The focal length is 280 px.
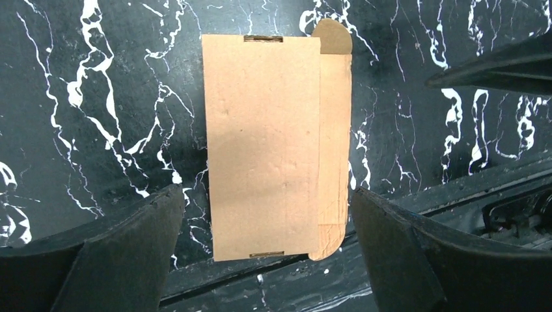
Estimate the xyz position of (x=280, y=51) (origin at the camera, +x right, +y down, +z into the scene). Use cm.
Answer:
(0.7, -8.2, 21.5)

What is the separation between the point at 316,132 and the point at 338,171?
81mm

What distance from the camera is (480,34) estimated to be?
1.015 ft

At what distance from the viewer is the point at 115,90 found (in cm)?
24.2

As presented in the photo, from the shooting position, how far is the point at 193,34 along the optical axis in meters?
0.247

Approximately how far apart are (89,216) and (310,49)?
24.4 cm

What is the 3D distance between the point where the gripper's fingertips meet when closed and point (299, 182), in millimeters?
91

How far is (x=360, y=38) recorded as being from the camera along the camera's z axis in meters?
0.281

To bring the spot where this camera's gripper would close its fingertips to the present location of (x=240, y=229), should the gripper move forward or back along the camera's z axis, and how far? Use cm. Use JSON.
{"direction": "forward", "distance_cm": 8.4}

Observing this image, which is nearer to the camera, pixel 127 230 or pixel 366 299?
pixel 127 230

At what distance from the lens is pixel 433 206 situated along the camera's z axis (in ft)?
1.120

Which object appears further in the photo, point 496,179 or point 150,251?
point 496,179

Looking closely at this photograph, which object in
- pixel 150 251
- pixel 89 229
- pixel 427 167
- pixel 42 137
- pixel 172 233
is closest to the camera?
pixel 89 229

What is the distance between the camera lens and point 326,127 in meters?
0.286

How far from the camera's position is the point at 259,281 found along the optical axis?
0.309 m

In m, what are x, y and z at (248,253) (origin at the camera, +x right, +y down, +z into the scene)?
(-0.019, 0.080, 0.238)

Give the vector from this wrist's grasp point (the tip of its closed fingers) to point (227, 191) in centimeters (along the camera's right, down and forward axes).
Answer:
(-3.2, 0.9, 7.7)

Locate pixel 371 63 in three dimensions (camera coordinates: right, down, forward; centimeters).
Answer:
(10.3, -9.8, 28.8)

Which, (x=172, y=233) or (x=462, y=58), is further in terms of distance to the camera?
(x=462, y=58)

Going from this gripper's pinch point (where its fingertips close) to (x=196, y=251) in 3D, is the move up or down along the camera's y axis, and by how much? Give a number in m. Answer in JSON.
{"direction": "down", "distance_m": 0.077}

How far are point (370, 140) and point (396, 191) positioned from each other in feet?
0.233

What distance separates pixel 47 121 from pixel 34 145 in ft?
0.080

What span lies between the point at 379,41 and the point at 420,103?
0.083 metres

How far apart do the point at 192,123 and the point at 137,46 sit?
0.080 m

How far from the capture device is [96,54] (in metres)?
0.234

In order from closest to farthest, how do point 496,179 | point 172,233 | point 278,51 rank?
1. point 172,233
2. point 278,51
3. point 496,179

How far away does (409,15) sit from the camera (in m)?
0.288
